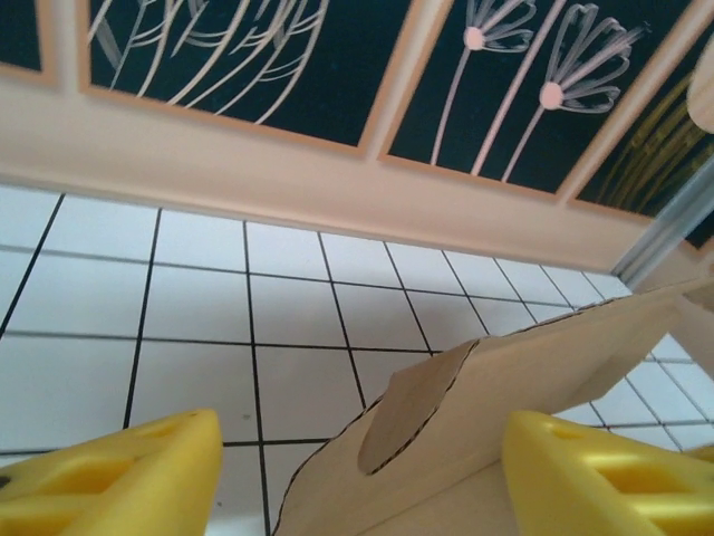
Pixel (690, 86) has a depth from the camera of 62.8 cm.
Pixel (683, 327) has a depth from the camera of 76.4 cm.
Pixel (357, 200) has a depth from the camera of 62.9 cm.
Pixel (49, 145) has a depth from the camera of 48.5 cm.
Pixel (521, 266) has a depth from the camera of 73.0 cm.
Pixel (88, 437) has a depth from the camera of 31.1 cm.
